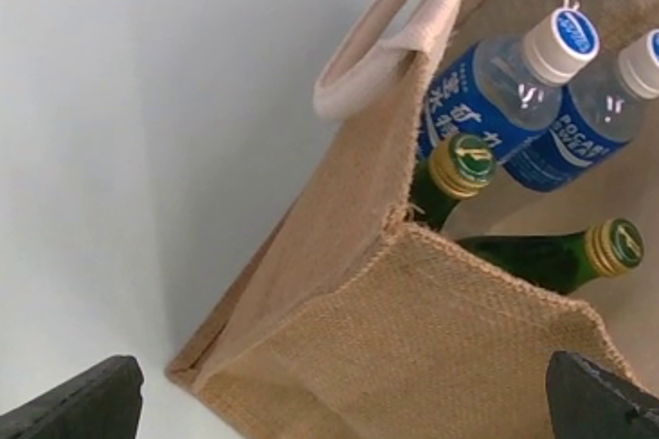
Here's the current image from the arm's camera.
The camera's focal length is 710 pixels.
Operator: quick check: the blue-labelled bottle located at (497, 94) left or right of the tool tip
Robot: Right, that's it.
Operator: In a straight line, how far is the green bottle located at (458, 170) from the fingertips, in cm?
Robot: approx 18.3 cm
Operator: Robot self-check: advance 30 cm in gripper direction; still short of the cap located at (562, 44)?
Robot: No
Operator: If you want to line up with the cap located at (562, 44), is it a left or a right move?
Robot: Right!
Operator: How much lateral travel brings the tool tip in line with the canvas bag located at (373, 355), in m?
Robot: Roughly 0.012 m to the right for the canvas bag located at (373, 355).
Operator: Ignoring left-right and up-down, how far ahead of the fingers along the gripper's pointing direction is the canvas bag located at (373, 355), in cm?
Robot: Close to 7.7 cm.
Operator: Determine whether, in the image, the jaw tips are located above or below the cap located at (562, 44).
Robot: In the image, the jaw tips are below the cap located at (562, 44).
